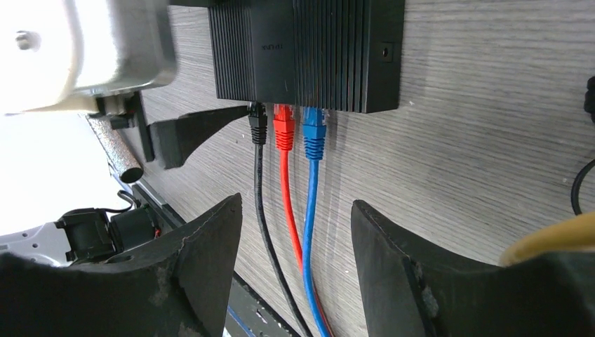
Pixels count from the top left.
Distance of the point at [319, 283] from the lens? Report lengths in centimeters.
about 24.6 cm
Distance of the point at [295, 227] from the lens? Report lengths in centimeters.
about 23.6 cm
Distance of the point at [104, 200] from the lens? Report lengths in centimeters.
about 75.7 cm
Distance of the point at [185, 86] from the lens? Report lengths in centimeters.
about 33.5 cm
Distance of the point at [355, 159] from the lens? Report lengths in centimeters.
about 18.8 cm
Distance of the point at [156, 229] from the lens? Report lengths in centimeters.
about 50.8 cm
